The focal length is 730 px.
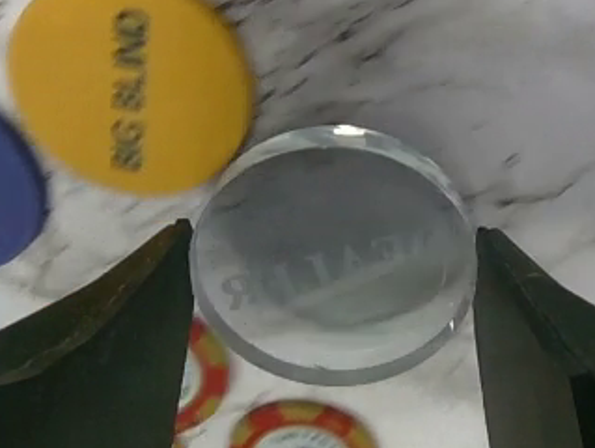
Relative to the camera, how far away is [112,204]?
164mm

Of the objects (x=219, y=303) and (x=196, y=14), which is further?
(x=219, y=303)

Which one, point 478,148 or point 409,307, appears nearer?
point 478,148

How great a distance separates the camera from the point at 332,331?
172mm

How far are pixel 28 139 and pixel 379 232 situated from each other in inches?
3.00

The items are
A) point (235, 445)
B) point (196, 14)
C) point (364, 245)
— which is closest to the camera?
point (196, 14)

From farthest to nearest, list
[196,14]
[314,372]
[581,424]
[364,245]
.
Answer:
[314,372], [364,245], [196,14], [581,424]

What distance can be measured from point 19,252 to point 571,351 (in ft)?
0.432

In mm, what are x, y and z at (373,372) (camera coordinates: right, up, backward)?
(19, -35, -178)

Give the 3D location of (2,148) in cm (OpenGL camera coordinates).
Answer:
(-6.1, 1.6, -15.8)

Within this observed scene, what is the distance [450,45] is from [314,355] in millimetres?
80

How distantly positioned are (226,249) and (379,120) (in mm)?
44

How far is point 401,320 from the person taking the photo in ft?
0.554

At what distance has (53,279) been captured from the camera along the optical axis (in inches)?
7.04

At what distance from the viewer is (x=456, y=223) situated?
153 mm

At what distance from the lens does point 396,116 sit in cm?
14.3

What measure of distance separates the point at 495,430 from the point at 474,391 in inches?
2.59

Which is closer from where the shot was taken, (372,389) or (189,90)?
(189,90)

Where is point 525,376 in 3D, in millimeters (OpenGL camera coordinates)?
(29, -20, -94)

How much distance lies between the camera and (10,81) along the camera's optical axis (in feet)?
0.486

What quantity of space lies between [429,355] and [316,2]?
0.087 metres

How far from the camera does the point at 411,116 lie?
0.469ft

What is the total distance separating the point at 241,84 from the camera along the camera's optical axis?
0.464ft
